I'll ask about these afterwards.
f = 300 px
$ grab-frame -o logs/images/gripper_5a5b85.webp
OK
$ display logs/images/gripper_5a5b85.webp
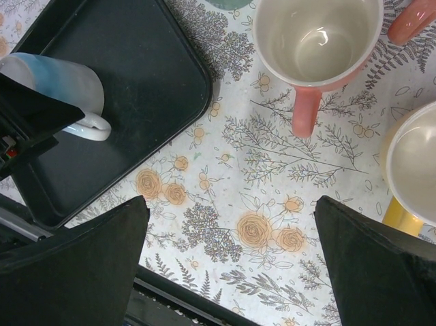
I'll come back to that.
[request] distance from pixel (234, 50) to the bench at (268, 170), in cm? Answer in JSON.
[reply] {"answer_cm": 13.3}
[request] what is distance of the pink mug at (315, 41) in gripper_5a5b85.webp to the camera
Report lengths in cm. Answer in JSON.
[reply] {"answer_cm": 28.2}
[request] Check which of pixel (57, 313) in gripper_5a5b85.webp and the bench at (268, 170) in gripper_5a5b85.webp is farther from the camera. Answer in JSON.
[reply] {"answer": "bench at (268, 170) in gripper_5a5b85.webp"}
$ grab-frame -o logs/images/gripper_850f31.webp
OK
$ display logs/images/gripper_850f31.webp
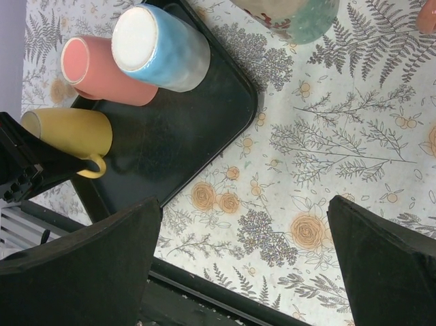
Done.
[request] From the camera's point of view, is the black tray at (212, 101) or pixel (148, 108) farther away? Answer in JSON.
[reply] {"answer": "pixel (148, 108)"}
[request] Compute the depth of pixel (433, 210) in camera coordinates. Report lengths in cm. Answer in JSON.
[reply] {"answer_cm": 26.3}
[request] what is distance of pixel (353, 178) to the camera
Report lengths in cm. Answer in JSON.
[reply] {"answer_cm": 30.0}
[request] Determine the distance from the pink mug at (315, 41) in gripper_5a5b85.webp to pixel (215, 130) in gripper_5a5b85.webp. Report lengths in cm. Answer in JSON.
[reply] {"answer_cm": 13.8}
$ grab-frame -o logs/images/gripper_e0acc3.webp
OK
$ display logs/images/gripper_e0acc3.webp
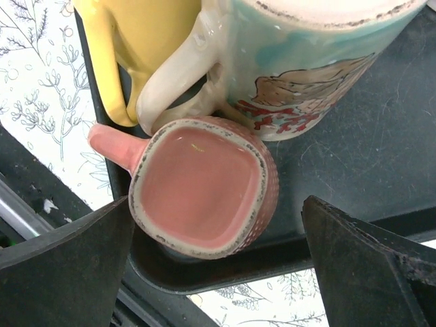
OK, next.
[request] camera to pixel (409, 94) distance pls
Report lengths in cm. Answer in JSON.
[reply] {"answer_cm": 21.0}
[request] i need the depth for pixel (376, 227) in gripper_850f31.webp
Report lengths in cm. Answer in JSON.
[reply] {"answer_cm": 9.2}
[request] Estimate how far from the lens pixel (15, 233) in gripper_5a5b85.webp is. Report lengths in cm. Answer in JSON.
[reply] {"answer_cm": 49.5}
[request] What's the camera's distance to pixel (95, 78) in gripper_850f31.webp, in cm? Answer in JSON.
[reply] {"answer_cm": 36.2}
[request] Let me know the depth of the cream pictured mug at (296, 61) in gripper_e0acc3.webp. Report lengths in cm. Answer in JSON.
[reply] {"answer_cm": 9.4}
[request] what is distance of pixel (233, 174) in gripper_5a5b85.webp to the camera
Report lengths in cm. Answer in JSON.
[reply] {"answer_cm": 33.2}
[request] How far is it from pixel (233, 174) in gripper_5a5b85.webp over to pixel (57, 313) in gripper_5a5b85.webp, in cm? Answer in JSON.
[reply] {"answer_cm": 26.4}
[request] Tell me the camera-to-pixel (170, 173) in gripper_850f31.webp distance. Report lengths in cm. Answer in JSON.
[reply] {"answer_cm": 43.2}
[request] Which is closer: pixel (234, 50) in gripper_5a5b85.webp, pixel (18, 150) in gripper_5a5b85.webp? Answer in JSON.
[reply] {"answer": "pixel (18, 150) in gripper_5a5b85.webp"}
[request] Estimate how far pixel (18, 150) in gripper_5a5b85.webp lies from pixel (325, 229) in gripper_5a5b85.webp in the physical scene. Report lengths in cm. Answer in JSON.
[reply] {"answer_cm": 27.1}
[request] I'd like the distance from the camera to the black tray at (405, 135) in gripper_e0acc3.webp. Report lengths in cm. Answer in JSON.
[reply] {"answer_cm": 20.8}
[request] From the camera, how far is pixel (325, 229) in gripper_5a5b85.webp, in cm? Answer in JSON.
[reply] {"answer_cm": 13.1}
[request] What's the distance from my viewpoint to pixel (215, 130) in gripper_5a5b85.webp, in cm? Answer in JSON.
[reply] {"answer_cm": 33.5}
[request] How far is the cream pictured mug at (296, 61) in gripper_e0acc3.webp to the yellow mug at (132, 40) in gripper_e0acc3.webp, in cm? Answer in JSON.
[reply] {"answer_cm": 9.8}
